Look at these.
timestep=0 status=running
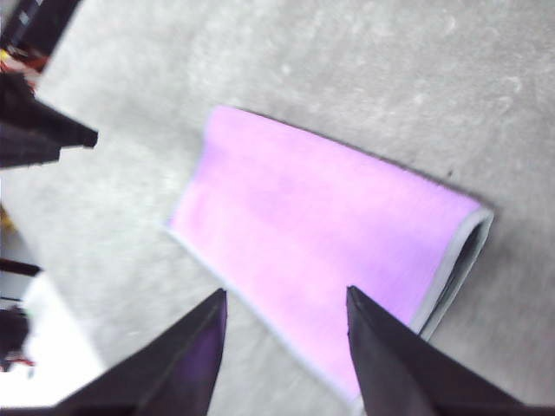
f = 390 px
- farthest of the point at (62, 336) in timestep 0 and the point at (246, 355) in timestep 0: The point at (62, 336) in timestep 0
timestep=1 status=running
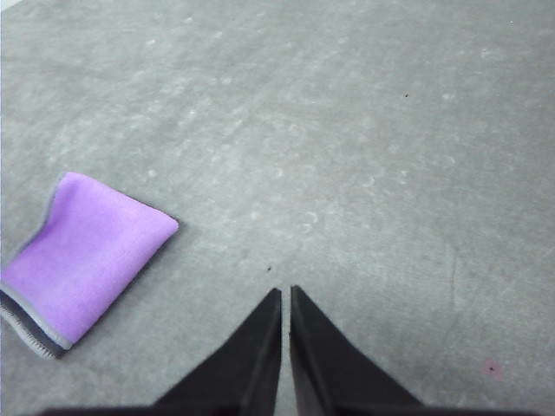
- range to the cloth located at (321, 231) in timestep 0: 25 cm
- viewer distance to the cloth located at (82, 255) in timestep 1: 32 cm
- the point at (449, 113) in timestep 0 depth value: 23 cm
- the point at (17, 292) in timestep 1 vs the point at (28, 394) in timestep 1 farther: The point at (17, 292) in timestep 1
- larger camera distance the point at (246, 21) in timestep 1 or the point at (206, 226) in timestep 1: The point at (246, 21) in timestep 1
